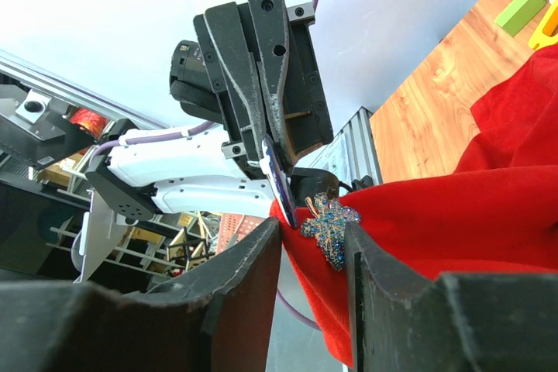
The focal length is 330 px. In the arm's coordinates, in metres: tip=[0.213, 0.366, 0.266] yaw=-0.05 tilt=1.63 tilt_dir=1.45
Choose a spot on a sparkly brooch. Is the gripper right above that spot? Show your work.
Sparkly brooch: pixel (322, 228)
Spot straight below the gripper: (311, 224)
Gap right in the picture ≈ 0.004 m
Gap up in the picture ≈ -0.004 m
Picture right, in the arm's axes = (cos(yaw), sin(yaw)) = (cos(-0.05), sin(-0.05)) = (0.999, -0.050)
Picture up, in the arm's axes = (-sin(yaw), cos(yaw)) = (0.050, 0.999)
Move = gap right × picture right + gap up × picture up = 0.004 × (0.999, -0.050) + (-0.004) × (0.050, 0.999) = (0.004, -0.004) m
New position = tip + move = (0.213, 0.366) + (0.004, -0.004) = (0.217, 0.362) m
Length of the move = √(0.004² + (-0.004)²) = 0.006 m
Lined up (within 0.02 m)? 0.006 < 0.02, so yes
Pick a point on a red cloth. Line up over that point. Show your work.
Red cloth: pixel (542, 207)
Spot straight below the gripper: (311, 224)
Gap right in the picture ≈ 0.053 m
Gap up in the picture ≈ 0.047 m
Picture right, in the arm's axes = (cos(yaw), sin(yaw)) = (cos(-0.05), sin(-0.05)) = (0.999, -0.050)
Picture up, in the arm's axes = (-sin(yaw), cos(yaw)) = (0.050, 0.999)
Move = gap right × picture right + gap up × picture up = 0.053 × (0.999, -0.050) + 0.047 × (0.050, 0.999) = (0.055, 0.044) m
New position = tip + move = (0.213, 0.366) + (0.055, 0.044) = (0.268, 0.410) m
Length of the move = √(0.055² + 0.044²) = 0.070 m
Lined up already (within 0.02 m)? 0.070 ≥ 0.02, so no
